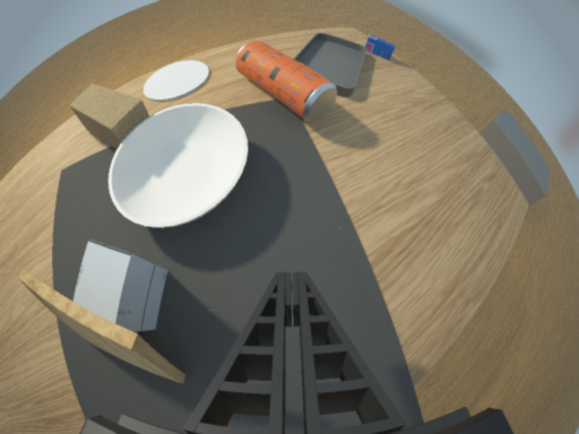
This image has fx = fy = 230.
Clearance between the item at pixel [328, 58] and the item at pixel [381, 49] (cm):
1.9
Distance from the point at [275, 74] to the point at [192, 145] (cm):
11.8
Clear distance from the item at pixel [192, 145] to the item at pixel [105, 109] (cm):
0.5
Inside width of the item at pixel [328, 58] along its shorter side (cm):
9.4
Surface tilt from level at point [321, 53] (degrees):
0
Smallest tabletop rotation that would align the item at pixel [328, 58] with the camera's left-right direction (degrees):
70
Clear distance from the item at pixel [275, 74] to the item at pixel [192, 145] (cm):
6.4
